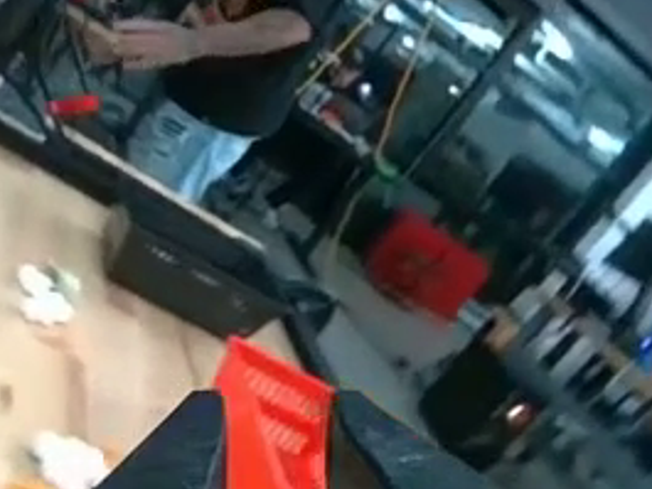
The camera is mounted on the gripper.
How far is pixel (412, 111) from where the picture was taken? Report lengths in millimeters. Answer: 4487 millimeters
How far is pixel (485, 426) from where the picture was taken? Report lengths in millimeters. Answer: 3882 millimeters
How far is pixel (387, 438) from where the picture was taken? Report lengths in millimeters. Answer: 90 millimeters
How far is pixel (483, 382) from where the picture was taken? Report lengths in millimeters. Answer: 3952 millimeters
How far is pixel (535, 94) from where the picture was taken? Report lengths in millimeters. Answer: 4543 millimeters
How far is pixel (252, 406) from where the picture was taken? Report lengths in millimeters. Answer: 439 millimeters
